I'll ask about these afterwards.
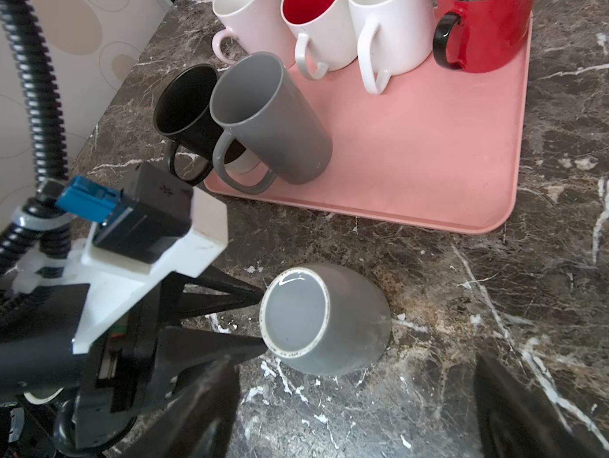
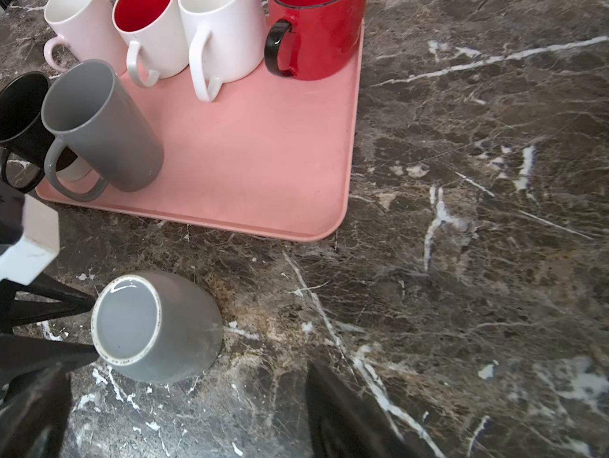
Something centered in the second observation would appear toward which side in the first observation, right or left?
right

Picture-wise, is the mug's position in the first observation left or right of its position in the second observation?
right

